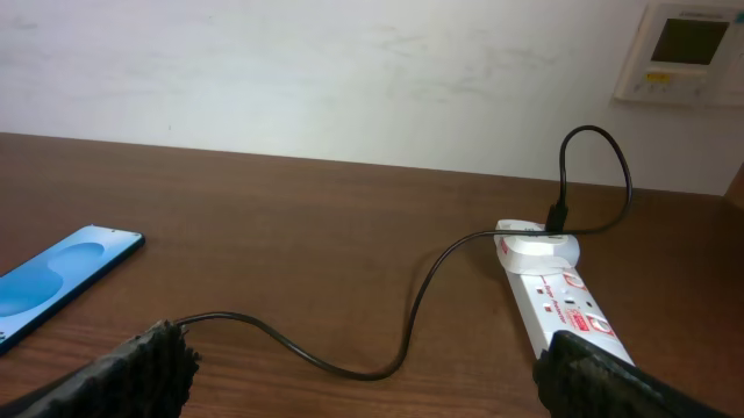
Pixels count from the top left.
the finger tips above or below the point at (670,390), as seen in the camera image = above
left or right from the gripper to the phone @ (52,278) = left
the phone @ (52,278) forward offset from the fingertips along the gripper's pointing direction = 0.201 m
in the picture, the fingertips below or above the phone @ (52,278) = below
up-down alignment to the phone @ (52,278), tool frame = down 0.123 m
